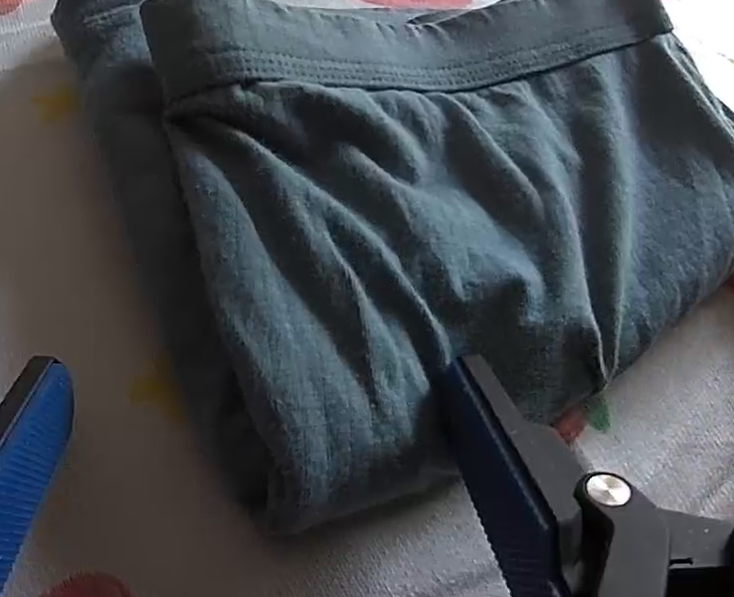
| the surface at (503, 594)/the folded teal pants near (430, 185) farther from lens | The folded teal pants near (430, 185) |
| the surface at (41, 471) vs the surface at (716, 494) nearer camera | The surface at (41, 471) |
| 3D distance between the folded teal pants near (430, 185) and the surface at (716, 494) | 0.11m |
